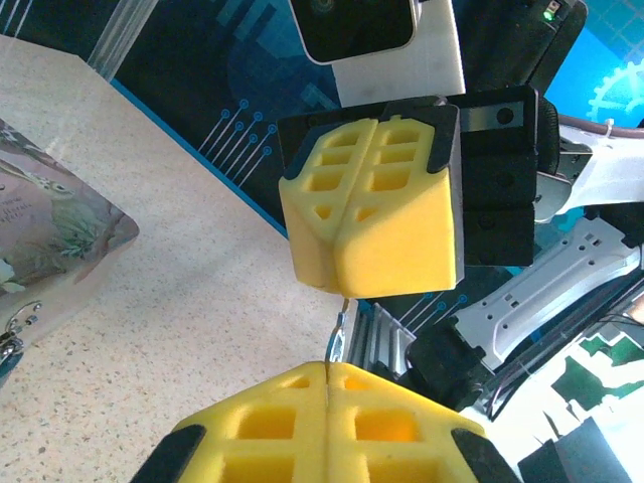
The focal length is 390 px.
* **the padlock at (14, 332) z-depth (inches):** 7.7
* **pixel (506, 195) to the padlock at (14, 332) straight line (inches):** 9.4
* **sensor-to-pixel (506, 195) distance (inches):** 5.9
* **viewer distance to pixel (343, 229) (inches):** 3.7
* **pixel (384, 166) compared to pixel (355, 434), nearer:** pixel (355, 434)
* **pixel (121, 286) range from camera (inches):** 14.4
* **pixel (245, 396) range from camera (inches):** 2.9
